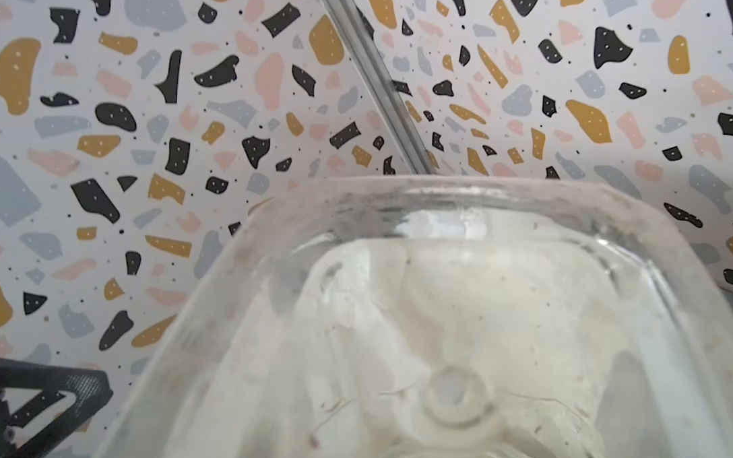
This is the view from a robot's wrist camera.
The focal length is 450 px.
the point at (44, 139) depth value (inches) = 22.8
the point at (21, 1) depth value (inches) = 21.0
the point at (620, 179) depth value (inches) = 19.0
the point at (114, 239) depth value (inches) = 25.2
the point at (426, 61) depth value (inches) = 24.4
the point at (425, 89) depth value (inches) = 26.5
